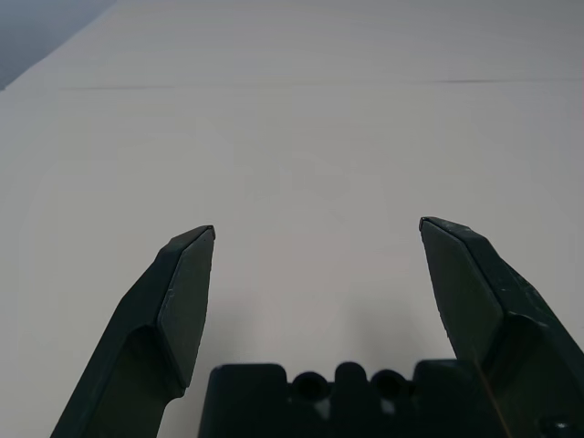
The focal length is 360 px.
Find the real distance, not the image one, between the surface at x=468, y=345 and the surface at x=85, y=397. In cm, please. about 8.3 cm
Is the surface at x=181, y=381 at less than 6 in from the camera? yep
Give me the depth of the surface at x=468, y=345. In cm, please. about 8.8 cm
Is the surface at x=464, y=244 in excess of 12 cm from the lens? nope
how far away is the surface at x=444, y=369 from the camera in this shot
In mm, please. about 65 mm
